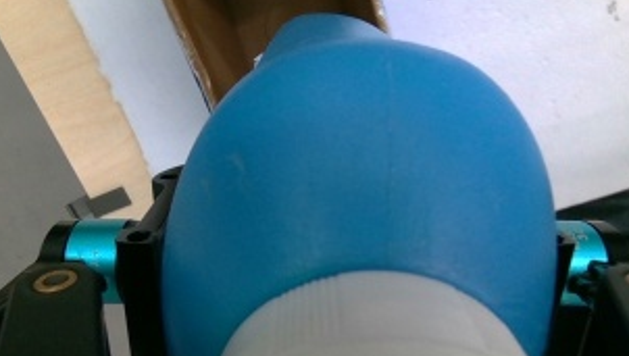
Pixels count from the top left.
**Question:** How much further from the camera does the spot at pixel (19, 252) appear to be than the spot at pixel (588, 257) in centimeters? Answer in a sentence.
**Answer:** The spot at pixel (19, 252) is more remote from the camera than the spot at pixel (588, 257) by 123.2 centimetres.

